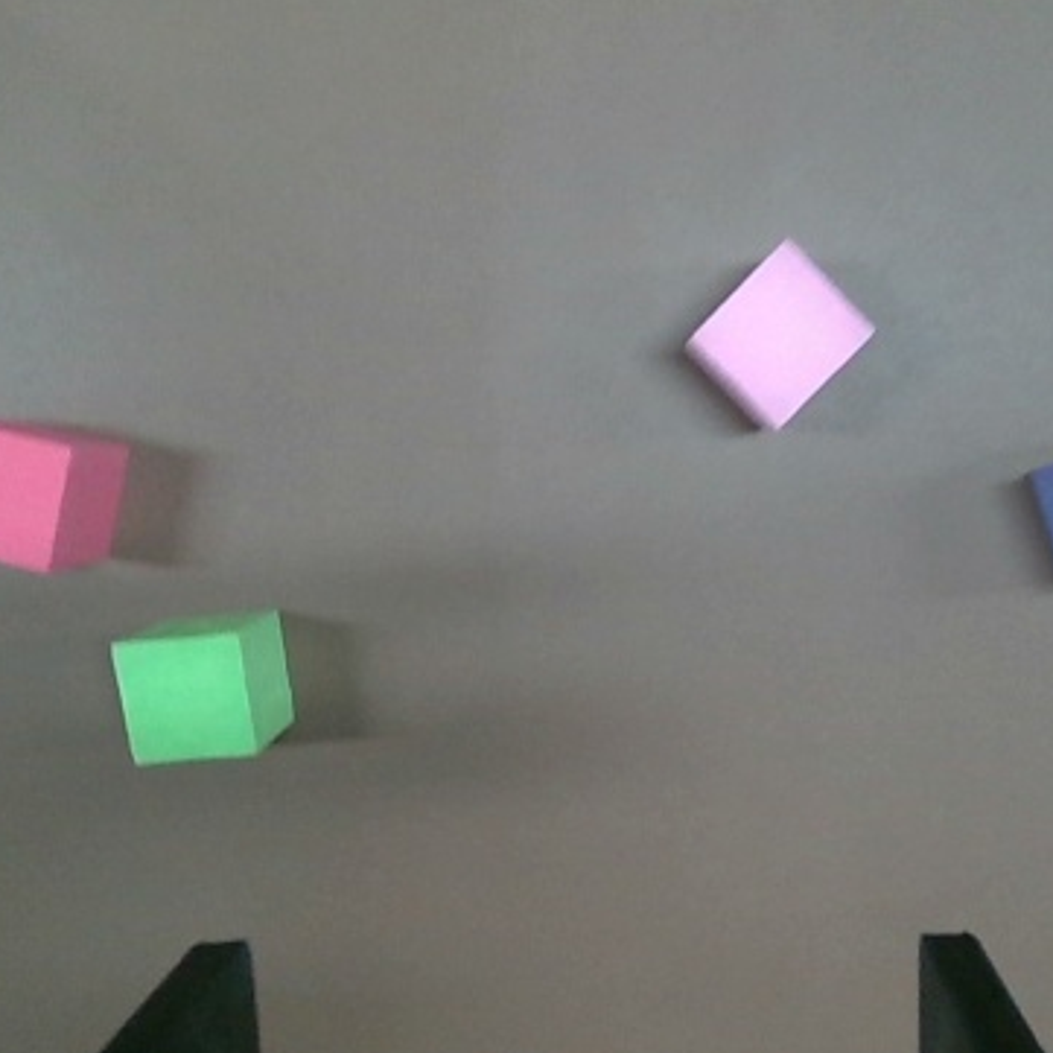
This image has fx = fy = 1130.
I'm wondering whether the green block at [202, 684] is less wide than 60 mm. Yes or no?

No.

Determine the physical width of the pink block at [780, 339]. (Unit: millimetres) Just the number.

68

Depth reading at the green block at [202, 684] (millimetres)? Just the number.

520

